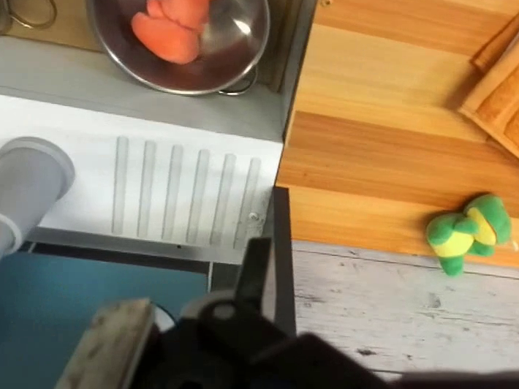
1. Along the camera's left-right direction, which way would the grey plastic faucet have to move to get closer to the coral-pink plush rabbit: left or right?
Right
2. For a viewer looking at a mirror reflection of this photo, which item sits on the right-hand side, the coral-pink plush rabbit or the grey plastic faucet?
The grey plastic faucet
